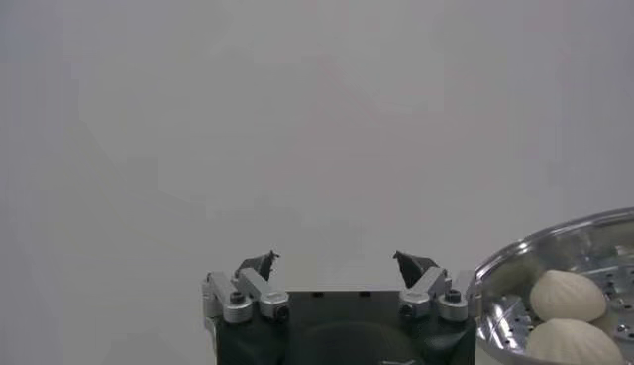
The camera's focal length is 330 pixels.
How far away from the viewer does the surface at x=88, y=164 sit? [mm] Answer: 551
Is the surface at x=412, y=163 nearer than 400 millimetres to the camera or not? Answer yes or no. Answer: No
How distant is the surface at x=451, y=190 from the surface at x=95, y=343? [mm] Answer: 696
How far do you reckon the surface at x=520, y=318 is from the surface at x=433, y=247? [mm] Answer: 203
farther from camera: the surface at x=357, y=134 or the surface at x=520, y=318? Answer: surface at x=357, y=134
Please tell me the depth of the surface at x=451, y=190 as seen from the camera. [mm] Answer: 616
